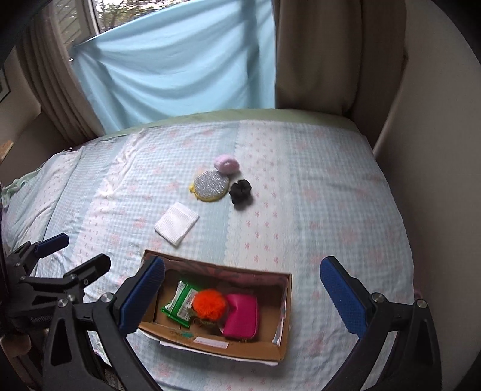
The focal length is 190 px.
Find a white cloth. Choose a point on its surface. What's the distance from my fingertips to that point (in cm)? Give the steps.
Where the fingertips would meet: pixel (242, 256), depth ≈ 12.9 cm
White cloth: pixel (176, 224), depth ≈ 49.5 cm
Forward = object depth - fingertip depth = 49.5 - 12.9 = 36.6 cm
Right of the fingertips ≈ -18.0 cm
Down from the fingertips ≈ 1.7 cm
Straight-line distance = √(forward² + right² + down²) = √(36.6² + (-18.0)² + 1.7²) = 40.8 cm
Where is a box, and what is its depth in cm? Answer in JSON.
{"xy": [210, 350], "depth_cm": 24.2}
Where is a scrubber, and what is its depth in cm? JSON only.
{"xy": [210, 186], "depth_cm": 53.8}
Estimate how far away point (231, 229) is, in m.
0.481
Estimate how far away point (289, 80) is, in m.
0.648
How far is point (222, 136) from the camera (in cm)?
67.5
